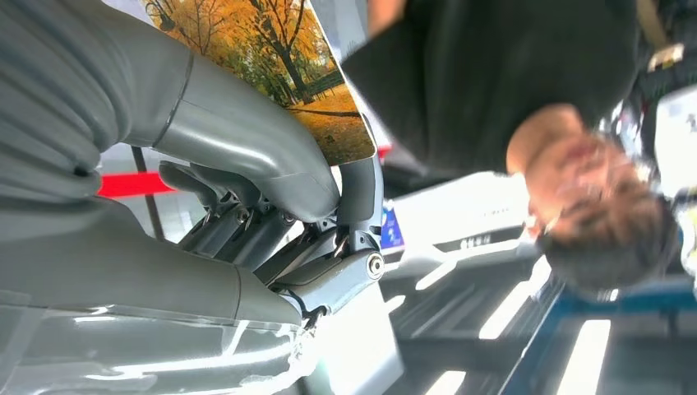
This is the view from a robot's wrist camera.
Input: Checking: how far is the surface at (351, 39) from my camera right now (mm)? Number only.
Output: 1245
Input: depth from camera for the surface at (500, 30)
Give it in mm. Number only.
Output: 613
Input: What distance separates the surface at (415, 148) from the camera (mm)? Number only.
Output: 722
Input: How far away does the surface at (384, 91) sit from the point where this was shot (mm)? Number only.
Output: 698
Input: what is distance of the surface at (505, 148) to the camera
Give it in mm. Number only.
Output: 659
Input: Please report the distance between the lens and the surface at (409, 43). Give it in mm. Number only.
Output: 666
